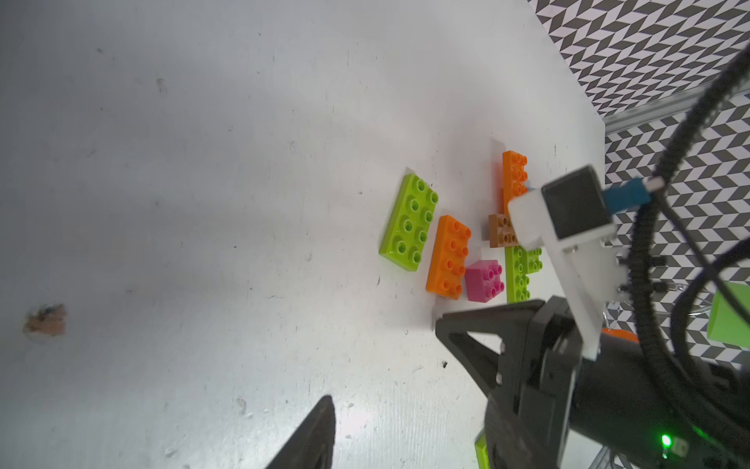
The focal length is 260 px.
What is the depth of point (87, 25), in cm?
10.2
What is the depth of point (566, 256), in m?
0.146
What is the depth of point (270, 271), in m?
0.143
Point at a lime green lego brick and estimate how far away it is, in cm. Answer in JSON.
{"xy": [412, 213], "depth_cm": 20.0}
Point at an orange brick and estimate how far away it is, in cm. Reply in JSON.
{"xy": [451, 241], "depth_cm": 22.8}
